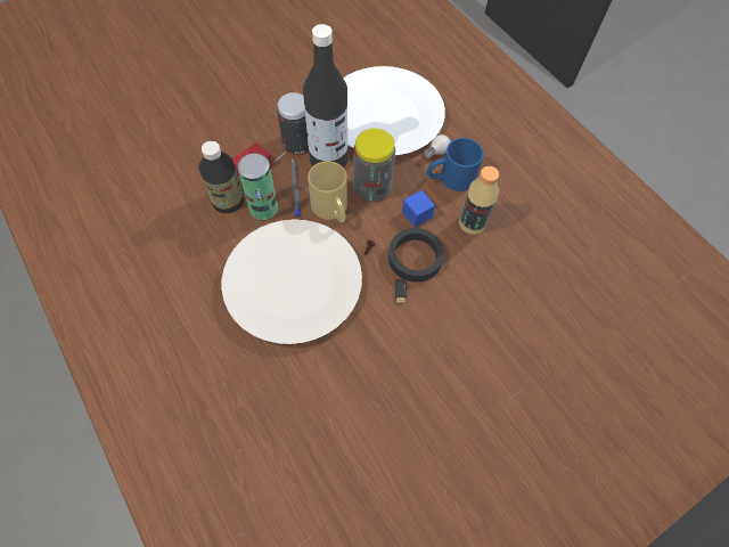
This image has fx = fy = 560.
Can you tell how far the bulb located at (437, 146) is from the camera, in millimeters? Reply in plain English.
It's about 1098 millimeters away.

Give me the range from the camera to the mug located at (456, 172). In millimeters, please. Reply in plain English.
Somewhere near 1040 millimeters.

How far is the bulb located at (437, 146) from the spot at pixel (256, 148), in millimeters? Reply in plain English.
Around 353 millimeters, point to point.

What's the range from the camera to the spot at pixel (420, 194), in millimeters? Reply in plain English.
1029 millimeters.

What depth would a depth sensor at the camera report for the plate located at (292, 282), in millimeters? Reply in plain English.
Looks like 981 millimeters.

